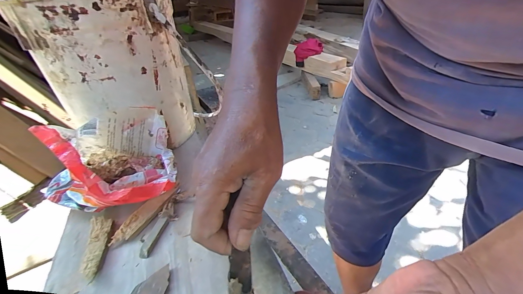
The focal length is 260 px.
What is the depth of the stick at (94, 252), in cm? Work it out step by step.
Edges: (103, 214), (87, 281)
Real span ≈ 6.8 cm
Apparent span = sqrt((103 - 87)^2 + (281 - 214)^2) = 69 px
Depth = focal length * real span / apparent span = 260 * 6.8 / 69 = 25.6 cm
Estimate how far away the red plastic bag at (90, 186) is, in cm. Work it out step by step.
Edges: (29, 128), (173, 187)
Real span ≈ 18.7 cm
Apparent span = sqrt((173 - 29)^2 + (187 - 128)^2) = 156 px
Depth = focal length * real span / apparent span = 260 * 18.7 / 156 = 31.2 cm
